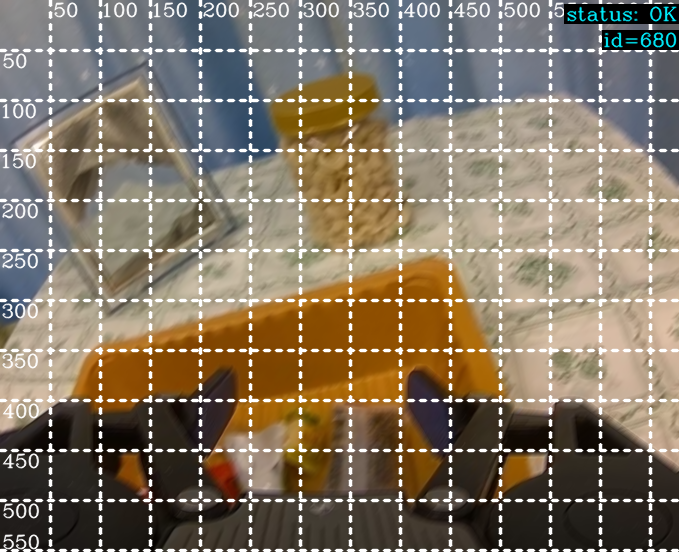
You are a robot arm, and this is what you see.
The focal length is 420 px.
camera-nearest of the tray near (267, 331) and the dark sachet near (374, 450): The dark sachet
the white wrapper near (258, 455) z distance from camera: 0.223 m
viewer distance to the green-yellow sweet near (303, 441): 0.228 m
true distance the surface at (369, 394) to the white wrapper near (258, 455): 0.081 m
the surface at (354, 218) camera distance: 0.362 m
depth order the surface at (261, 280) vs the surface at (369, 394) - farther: The surface at (261, 280)
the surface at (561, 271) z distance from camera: 0.288 m
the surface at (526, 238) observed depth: 0.326 m
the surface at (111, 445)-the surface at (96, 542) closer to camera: The surface at (96, 542)
